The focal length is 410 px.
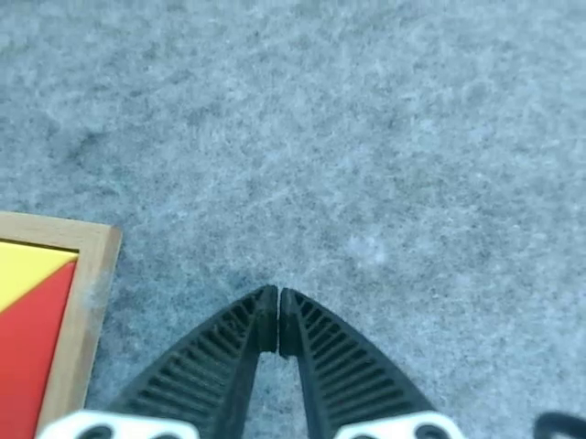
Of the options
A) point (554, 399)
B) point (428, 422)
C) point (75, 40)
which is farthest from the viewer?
point (75, 40)

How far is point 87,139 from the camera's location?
16.3 centimetres

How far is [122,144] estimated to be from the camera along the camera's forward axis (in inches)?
6.31

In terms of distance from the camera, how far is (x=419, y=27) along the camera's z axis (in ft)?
0.51

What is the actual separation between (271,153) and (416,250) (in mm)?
62

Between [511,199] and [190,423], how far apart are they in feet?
0.38

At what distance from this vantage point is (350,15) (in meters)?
0.16

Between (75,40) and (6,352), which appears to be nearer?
(6,352)

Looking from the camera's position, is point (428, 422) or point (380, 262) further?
point (380, 262)

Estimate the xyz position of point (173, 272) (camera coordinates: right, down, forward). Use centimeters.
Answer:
(-4.6, 1.9, 14.7)

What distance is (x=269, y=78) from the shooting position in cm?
15.8

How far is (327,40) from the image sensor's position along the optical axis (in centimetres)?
15.9

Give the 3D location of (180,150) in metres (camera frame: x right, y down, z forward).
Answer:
(-0.046, -0.026, 0.156)

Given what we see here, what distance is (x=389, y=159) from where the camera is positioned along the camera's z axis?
0.14 metres

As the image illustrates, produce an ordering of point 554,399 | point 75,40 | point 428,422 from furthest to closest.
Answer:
1. point 75,40
2. point 554,399
3. point 428,422

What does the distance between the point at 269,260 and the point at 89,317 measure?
6.4cm

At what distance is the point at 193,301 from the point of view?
0.472ft

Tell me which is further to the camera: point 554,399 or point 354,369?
point 554,399

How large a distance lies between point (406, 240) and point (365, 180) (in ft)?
0.08

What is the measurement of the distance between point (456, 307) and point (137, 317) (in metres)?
0.11

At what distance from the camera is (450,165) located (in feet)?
0.46

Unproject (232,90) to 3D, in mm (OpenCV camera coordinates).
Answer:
(-27, -50, 159)
